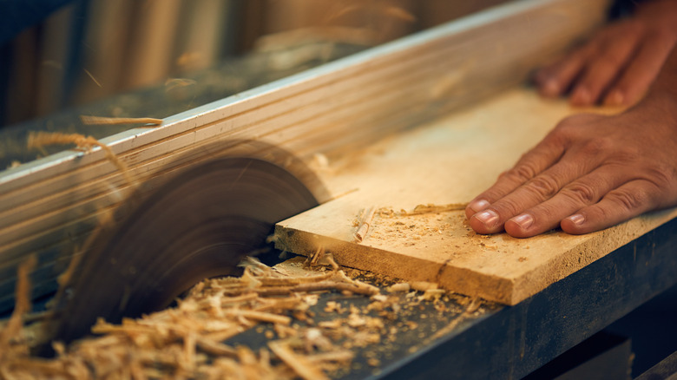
Input: Checking: how far is the spinning saw blade at x=177, y=239 from my camera right now? Tell me briefly.
Output: Looks like 591 mm.
Input: Give me the range from the camera to the wood chip at x=118, y=121. Tell me briefly.
Output: 647 mm from the camera.
Input: How far is the surface at x=321, y=230 from me, looking through this camera? Tell me briefly.
Output: Roughly 643 mm from the viewpoint.
Input: I'd like the distance from the camera to the surface at x=448, y=287. Tell me briefly.
Output: About 597 mm.
Input: How far are the wood chip at x=118, y=121 and the spinning saw blade at x=177, y=239 from each other? Tell me briefly.
Output: About 105 mm, straight-line.
Input: What's the distance from my viewpoint to the surface at x=86, y=197? Tell me briefly.
Output: About 617 mm.
Input: Taking depth into account, what's the distance between the surface at x=86, y=197 and the surface at x=600, y=218? Tell me briefly.
Output: Roughly 327 mm in a straight line.
Input: Find the depth of the surface at x=600, y=218. Tell me briefly.
Output: Looks like 632 mm.
